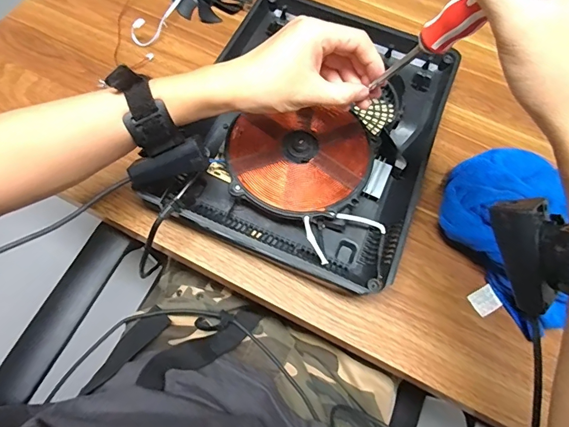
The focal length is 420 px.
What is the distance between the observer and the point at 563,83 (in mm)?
216

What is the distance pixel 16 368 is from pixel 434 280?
478 millimetres

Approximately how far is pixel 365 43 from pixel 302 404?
16.56 inches

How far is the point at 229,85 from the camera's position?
1.127 ft

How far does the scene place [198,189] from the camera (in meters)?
0.47

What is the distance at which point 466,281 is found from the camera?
472mm

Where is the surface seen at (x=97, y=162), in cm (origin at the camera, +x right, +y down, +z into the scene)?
(-15.5, -4.3, 34.3)

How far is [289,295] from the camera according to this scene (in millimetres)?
454

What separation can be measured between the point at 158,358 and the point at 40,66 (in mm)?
416

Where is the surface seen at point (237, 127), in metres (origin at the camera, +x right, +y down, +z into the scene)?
(-0.054, -0.098, 0.464)

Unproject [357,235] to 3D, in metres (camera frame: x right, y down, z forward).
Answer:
(0.078, 0.022, 0.461)

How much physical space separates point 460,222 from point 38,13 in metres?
0.63

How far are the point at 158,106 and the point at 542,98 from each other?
0.27 metres

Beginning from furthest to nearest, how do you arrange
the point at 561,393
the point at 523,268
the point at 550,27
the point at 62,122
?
the point at 62,122, the point at 523,268, the point at 561,393, the point at 550,27

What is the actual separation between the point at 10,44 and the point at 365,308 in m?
0.58

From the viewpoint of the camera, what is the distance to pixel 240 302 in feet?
1.90

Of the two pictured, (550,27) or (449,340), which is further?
(449,340)

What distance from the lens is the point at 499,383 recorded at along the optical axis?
43.1 cm

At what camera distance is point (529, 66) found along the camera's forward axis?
0.725ft

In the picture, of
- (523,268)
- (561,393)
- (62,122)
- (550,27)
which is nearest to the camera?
(550,27)

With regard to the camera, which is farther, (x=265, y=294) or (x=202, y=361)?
(x=202, y=361)

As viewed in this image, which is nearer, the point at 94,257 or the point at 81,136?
the point at 81,136

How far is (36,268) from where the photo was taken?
33.49 inches
